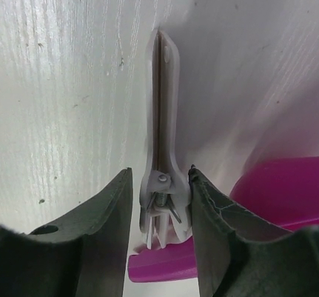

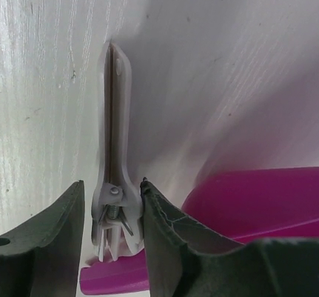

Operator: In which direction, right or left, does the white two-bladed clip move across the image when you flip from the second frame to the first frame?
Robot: Right
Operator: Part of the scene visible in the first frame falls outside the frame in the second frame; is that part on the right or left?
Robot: Left
